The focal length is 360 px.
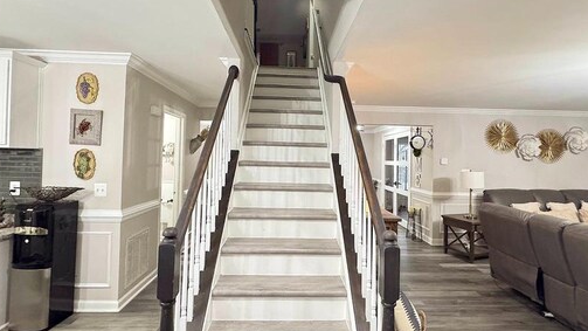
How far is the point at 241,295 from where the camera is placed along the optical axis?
228 cm

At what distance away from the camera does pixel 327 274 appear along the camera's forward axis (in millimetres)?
2578

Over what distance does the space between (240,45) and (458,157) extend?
4.33 m

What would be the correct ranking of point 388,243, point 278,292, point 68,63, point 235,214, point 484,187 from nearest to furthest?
point 388,243 → point 278,292 → point 235,214 → point 68,63 → point 484,187

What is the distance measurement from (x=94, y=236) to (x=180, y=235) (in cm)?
213

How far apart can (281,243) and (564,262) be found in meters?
2.35

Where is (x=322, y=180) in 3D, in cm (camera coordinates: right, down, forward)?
(26, 14, 334)

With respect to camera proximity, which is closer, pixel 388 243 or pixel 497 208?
pixel 388 243

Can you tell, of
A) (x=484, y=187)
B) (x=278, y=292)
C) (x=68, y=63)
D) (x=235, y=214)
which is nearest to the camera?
(x=278, y=292)

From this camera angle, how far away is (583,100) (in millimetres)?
5175

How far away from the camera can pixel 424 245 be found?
20.1 feet

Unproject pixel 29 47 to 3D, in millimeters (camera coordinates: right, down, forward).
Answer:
(-2316, -1038, 3159)

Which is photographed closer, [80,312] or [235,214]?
[235,214]

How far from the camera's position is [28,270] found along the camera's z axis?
9.67 ft

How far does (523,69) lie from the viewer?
367 cm

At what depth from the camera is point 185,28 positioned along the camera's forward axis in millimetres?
2643

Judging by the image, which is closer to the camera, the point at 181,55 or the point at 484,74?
the point at 181,55

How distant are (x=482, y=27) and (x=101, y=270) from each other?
3826 millimetres

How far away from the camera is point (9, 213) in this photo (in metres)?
3.28

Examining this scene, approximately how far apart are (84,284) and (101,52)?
2.14 meters

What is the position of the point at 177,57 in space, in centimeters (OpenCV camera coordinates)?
(-110, -101, 336)

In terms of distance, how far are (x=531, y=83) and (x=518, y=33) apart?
1.98 metres

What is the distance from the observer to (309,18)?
22.2 ft
